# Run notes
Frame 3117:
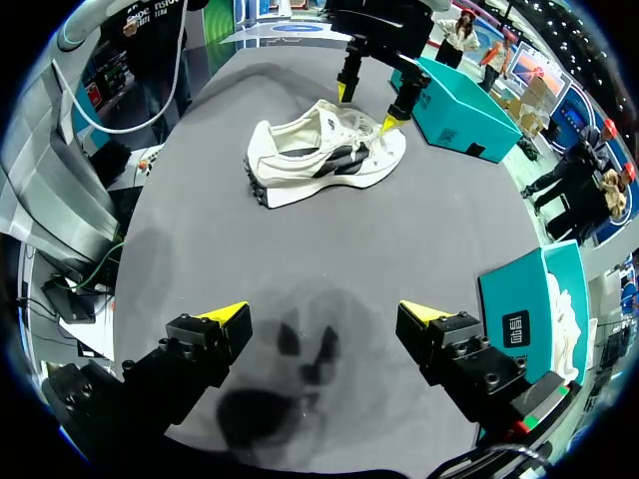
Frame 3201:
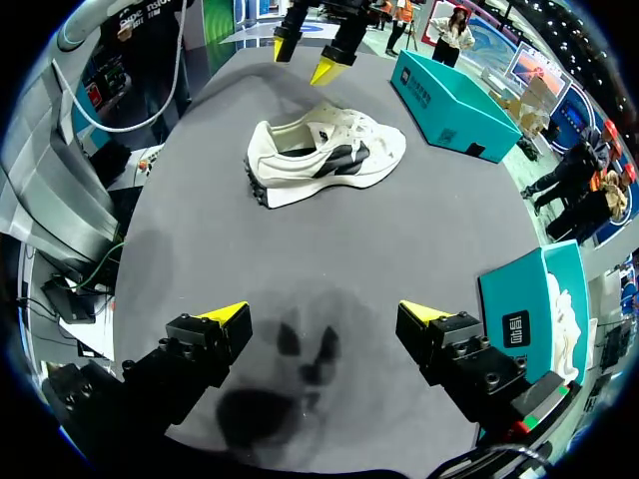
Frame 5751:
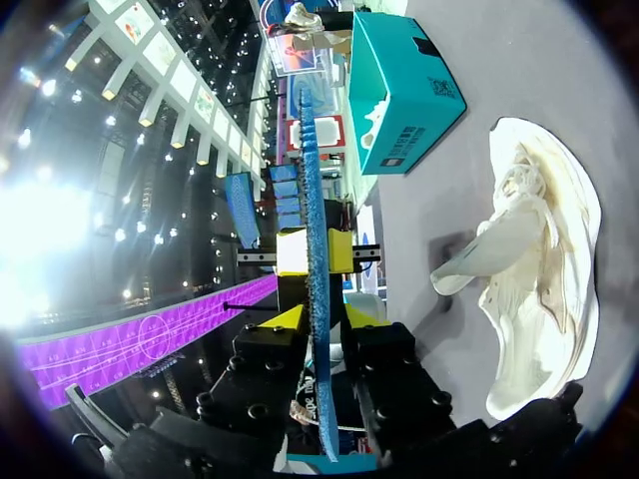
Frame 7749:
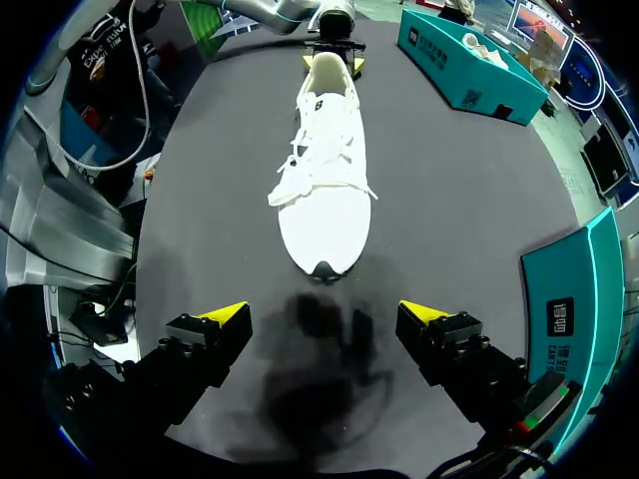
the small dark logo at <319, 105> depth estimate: 21.7 cm
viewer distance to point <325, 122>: 20.6 cm
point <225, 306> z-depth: 23.0 cm
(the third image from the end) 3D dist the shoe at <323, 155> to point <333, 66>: 12.9 cm
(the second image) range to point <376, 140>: 32.2 cm
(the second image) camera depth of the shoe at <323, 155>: 27.2 cm
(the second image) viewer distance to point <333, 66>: 15.3 cm
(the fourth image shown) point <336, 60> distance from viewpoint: 20.8 cm
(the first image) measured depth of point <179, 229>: 27.9 cm
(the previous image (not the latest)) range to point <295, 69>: 618.7 cm
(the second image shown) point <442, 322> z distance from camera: 7.0 cm
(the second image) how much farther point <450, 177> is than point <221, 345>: 32.3 cm
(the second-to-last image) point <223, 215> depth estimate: 737.7 cm
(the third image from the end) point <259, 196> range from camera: 30.8 cm
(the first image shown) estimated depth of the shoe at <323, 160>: 27.5 cm
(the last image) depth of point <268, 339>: 21.7 cm
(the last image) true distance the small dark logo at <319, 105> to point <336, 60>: 7.7 cm
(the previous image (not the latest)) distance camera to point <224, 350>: 632.1 cm
